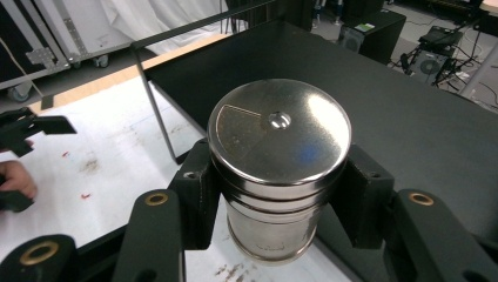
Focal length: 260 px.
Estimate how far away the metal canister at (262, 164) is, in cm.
7.1
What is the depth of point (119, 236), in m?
0.065
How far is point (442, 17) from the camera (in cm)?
227.9
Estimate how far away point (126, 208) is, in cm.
33.1
